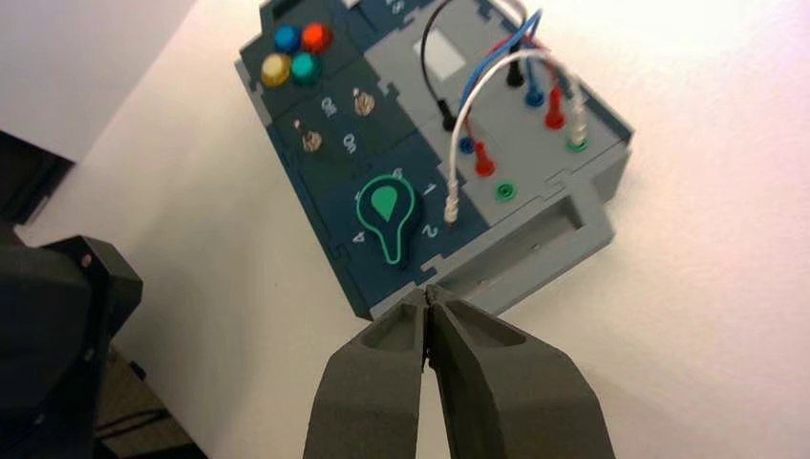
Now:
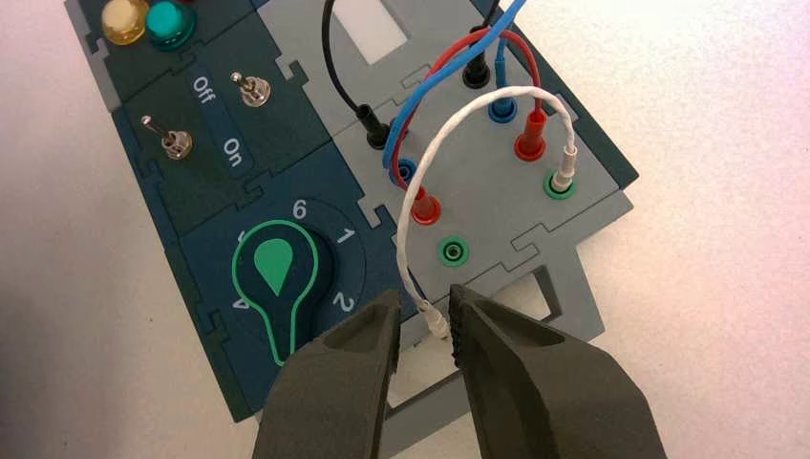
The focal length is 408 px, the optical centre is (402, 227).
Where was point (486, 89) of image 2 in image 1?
[523, 87]
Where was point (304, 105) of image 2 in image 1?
[397, 110]
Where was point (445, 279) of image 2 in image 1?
[500, 210]
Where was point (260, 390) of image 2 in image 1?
[375, 290]
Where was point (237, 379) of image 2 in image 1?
[357, 287]
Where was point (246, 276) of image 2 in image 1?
[366, 211]
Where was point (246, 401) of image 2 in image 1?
[365, 302]
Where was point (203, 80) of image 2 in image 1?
[328, 100]
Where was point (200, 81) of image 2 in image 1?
[326, 101]
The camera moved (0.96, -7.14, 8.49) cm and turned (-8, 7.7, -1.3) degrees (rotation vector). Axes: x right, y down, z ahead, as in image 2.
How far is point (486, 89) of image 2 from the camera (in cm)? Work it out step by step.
Match in image 1: (523, 87)
Lens distortion: small
Without the rotation = (523, 87) rotated by (8, -7.7, 1.3) degrees = (474, 28)
Shift in y = 28 - 89 = -61 px
Pixels from centre = 28 - 227 = -199 px
Depth = (focal length * move down - pixels from centre * move ahead) / shift = (408 * (-7.14) - (-199) * 8.49) / (-61) = (-2913.12 - (-1689.51)) / (-61) = -1223.61 / (-61) = 20.1 cm
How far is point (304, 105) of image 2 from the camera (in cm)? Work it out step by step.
Match in image 1: (397, 110)
Lens distortion: small
Without the rotation = (397, 110) rotated by (8, -7.7, 1.3) degrees = (343, 43)
Shift in y = 43 - 105 = -62 px
Pixels from centre = 43 - 227 = -184 px
Depth = (focal length * move down - pixels from centre * move ahead) / shift = (408 * (-7.14) - (-184) * 8.49) / (-62) = (-2913.12 - (-1562.16)) / (-62) = -1350.96 / (-62) = 21.8 cm
